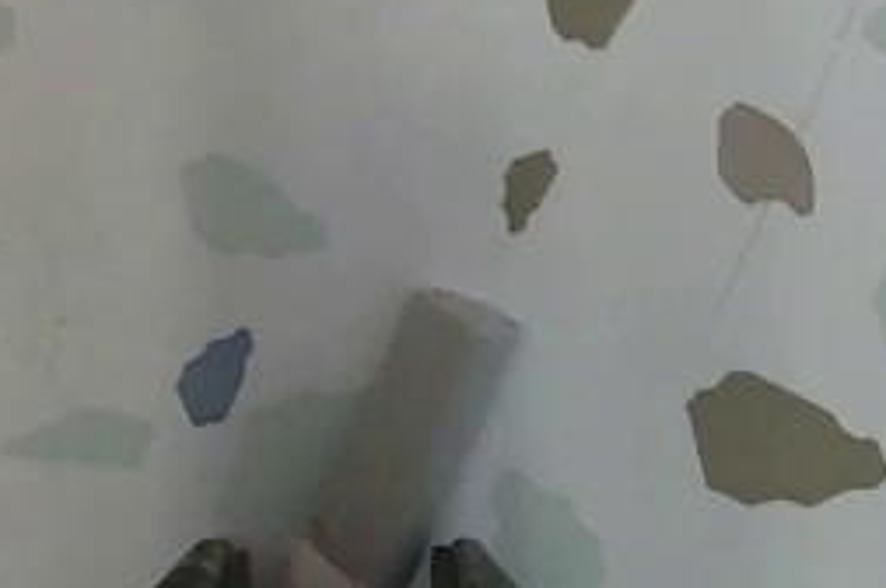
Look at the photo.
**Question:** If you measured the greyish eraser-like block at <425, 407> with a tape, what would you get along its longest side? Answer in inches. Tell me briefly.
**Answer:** Somewhere around 1.3 inches.

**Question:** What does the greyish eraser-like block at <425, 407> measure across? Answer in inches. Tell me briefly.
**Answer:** Somewhere near 0.5 inches.

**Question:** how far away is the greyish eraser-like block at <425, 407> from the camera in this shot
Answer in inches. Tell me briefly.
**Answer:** 5.7 inches, roughly.

